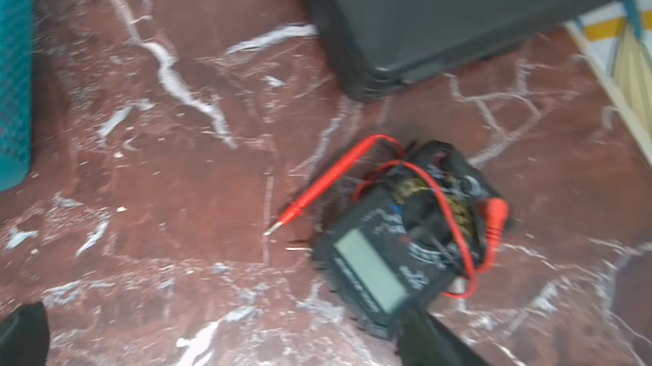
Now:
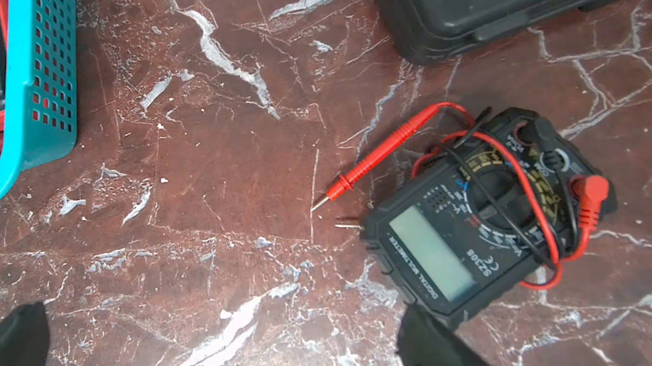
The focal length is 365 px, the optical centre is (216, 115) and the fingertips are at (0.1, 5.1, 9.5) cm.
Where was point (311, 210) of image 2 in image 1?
[265, 234]
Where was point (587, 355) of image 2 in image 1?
[497, 353]
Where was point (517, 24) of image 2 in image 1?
[435, 70]
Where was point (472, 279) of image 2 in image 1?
[406, 293]
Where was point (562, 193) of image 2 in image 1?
[472, 214]
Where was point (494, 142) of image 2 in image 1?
[419, 171]
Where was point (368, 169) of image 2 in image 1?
[316, 195]
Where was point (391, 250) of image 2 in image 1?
[338, 270]
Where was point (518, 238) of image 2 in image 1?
[441, 254]
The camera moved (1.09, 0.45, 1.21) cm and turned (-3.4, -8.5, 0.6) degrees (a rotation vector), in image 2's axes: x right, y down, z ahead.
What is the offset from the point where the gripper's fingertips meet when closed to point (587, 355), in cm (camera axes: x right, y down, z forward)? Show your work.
Same point in image 1: (497, 353)
Lens distortion: small
With the camera's turn undone = (497, 353) rotated by (3.4, 8.5, -0.6) degrees = (584, 350)
Shift in y = 350 - 355 = -5 px, too small to triangulate
Depth ≈ 20.8 cm
Right of the camera ≈ 21.3 cm
Down from the camera ≈ 12.8 cm
From the fingertips = (right, down, depth) - fingertips = (21.3, 12.8, 20.8) - (0.1, 5.1, 9.5) = (21.2, 7.7, 11.3) cm
If I closed now, would that point be between the fingertips? no
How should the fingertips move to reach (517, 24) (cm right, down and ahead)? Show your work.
Same point in image 1: (435, 70)
Lens distortion: small, but non-square pixels can throw off triangulation
Depth ≈ 19.4 cm
Right of the camera ≈ 16.0 cm
Down from the camera ≈ -4.5 cm
From the fingertips = (right, down, depth) - fingertips = (16.0, -4.5, 19.4) - (0.1, 5.1, 9.5) = (15.9, -9.6, 9.9) cm
If I closed now, would that point be between the fingertips? no
